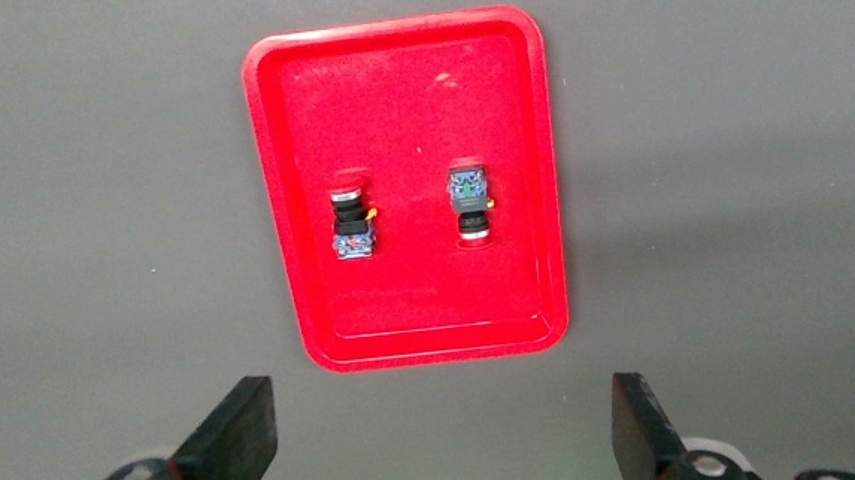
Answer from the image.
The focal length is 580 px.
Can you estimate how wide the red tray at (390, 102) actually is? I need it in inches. ~10.5 in
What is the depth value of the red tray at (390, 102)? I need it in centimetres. ~53.6 cm
